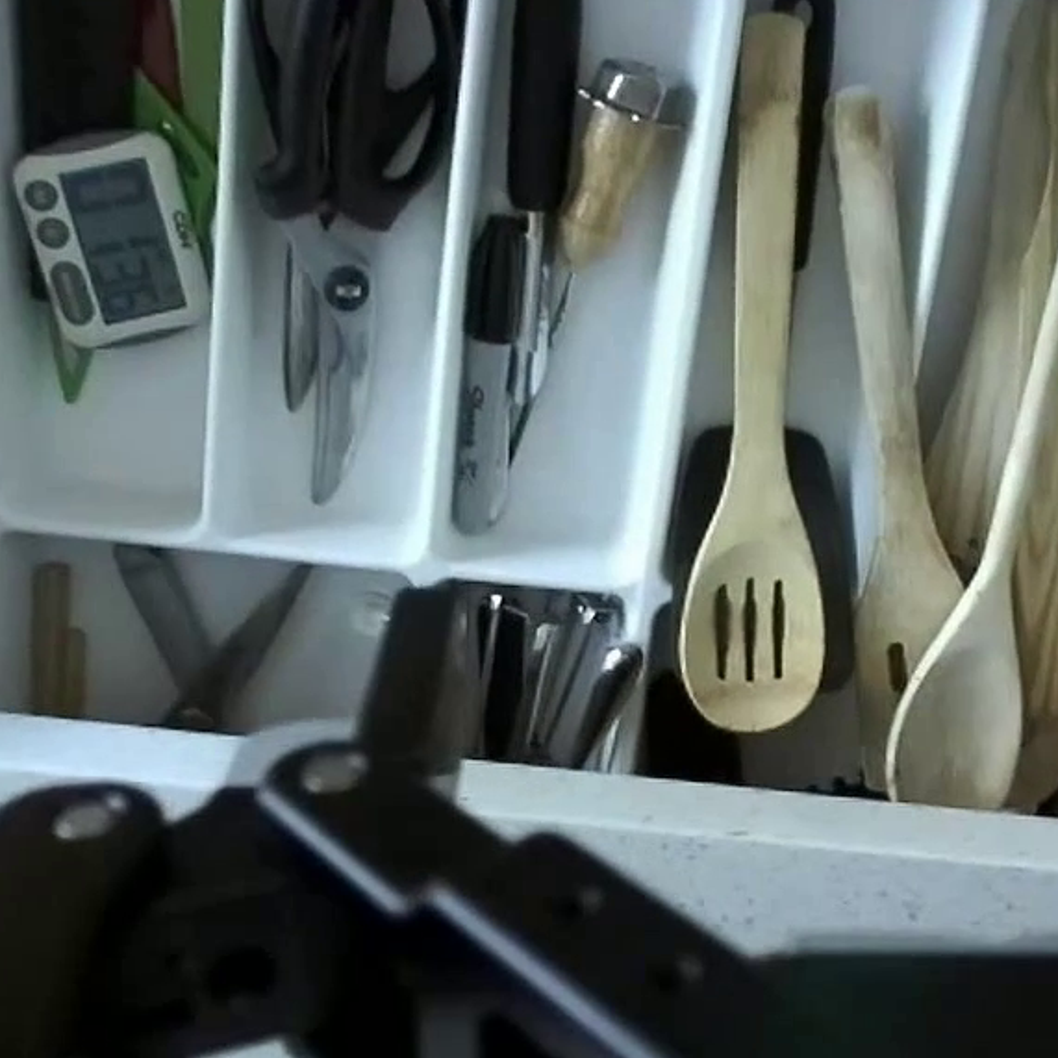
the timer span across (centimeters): 6
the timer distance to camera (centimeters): 55
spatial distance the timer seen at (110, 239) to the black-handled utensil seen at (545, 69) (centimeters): 19
